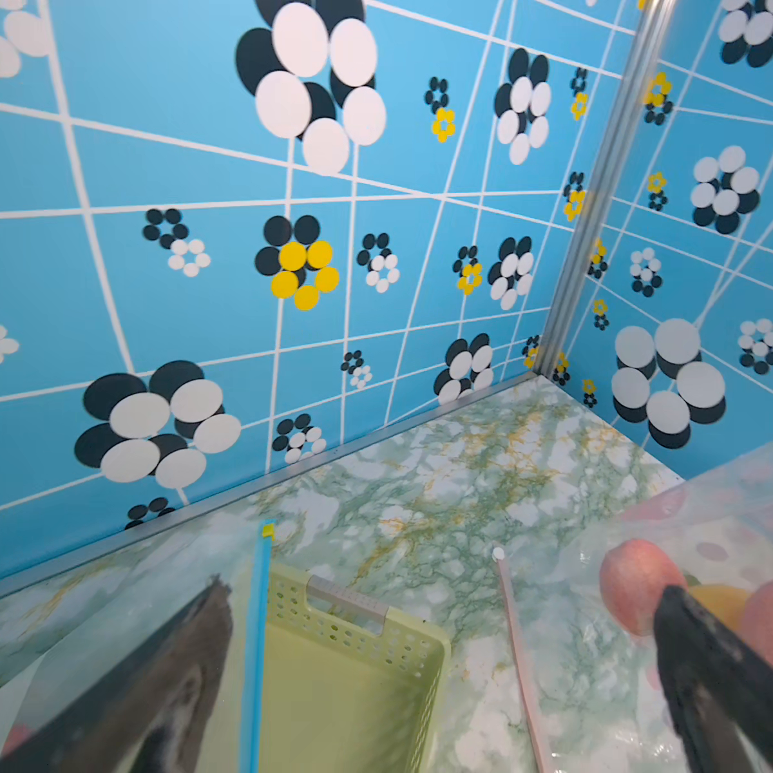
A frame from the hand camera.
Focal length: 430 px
To be in line with the basket near <353, 641>, the fingertips should slide 8.0 cm left.
The vertical component of the basket near <353, 641>'s offset from the gripper axis, in the wrist image, is 33.1 cm down.
